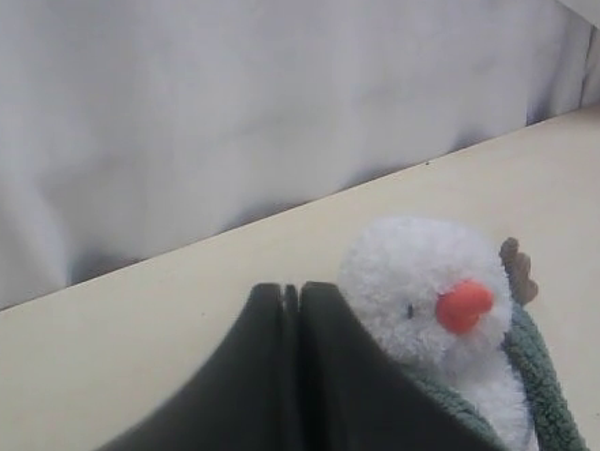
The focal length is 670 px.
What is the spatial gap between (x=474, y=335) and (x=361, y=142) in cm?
44.8

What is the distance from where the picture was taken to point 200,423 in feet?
0.238

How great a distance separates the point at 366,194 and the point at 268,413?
0.780m

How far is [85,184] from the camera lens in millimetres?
625

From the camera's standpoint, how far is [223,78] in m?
0.653

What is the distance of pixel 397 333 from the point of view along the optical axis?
396 mm

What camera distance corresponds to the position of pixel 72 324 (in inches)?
24.68

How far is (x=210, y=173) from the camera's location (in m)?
0.704

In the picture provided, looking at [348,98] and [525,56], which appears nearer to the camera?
[348,98]

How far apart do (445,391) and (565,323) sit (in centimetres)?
28.3

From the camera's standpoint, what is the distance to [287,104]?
2.353ft

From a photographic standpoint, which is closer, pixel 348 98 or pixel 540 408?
pixel 540 408

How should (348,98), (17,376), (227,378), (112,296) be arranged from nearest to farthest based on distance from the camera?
(227,378)
(17,376)
(112,296)
(348,98)

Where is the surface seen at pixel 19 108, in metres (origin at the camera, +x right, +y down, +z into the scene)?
(-0.231, -0.097, 0.552)

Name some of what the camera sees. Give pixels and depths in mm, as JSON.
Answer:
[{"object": "snowman", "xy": [408, 275], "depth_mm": 392}]

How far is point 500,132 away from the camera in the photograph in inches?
38.36

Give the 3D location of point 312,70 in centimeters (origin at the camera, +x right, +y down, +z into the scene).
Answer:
(1.3, -16.7, 71.2)

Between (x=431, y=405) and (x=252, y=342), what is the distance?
2.6 centimetres
